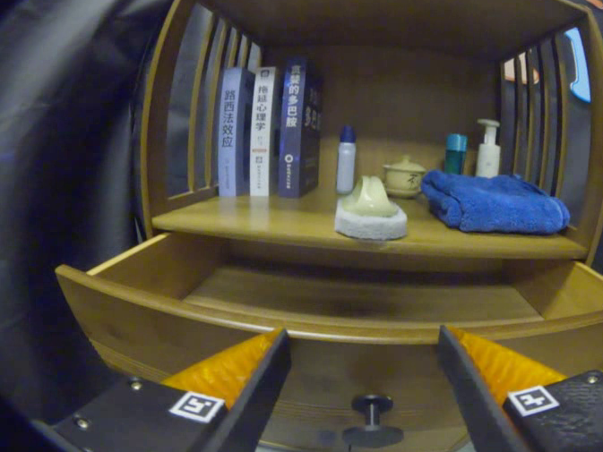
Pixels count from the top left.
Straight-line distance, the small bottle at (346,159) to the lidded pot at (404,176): 4.3 inches.
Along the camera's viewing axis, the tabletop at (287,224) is 13.1 inches out.
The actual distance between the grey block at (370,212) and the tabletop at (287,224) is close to 3.9 inches.
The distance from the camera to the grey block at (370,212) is 11.0 inches.
